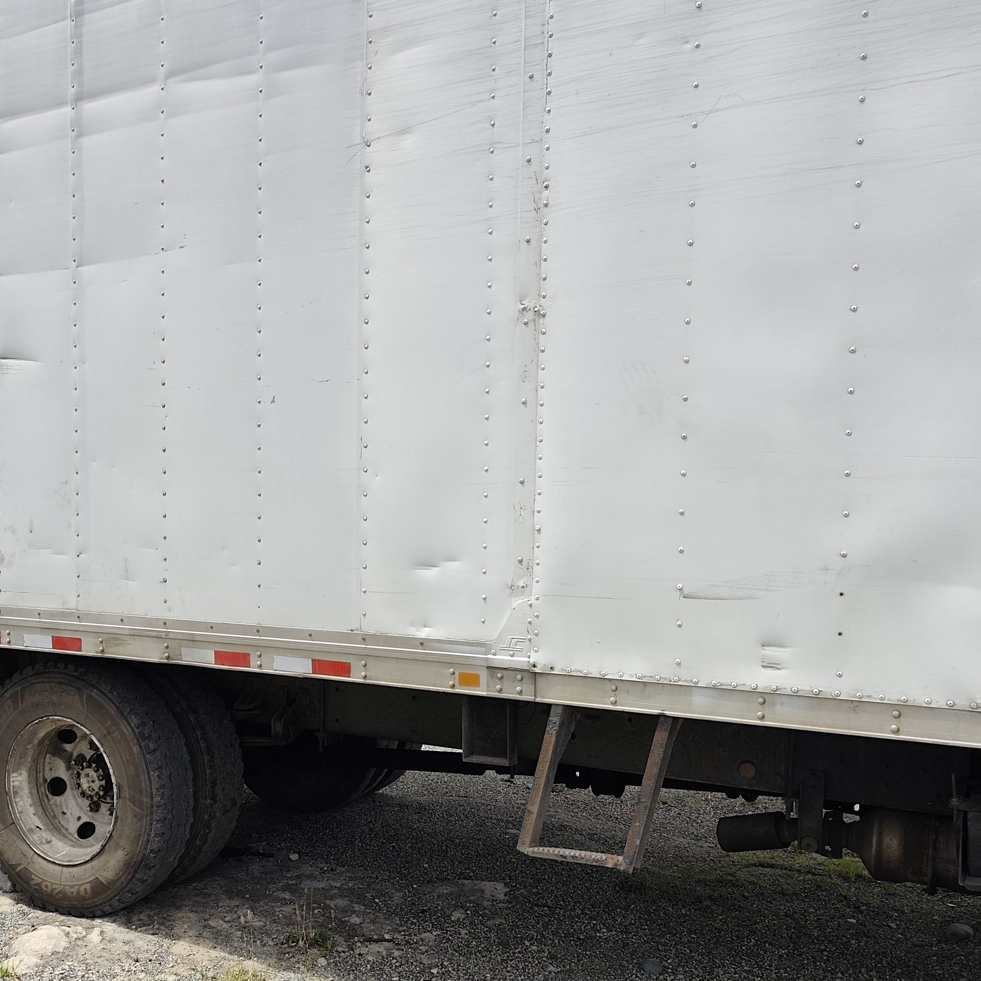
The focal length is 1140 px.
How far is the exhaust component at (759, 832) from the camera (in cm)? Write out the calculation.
Edge pixels: (716, 834), (792, 829)
True size ≈ 27.0 cm
Size in pixels = √((792 − 716)² + (834 − 829)²) = 76 px
Depth = focal length × true size ÷ size in pixels = 1140 × 27.0 ÷ 76 = 405.0 cm
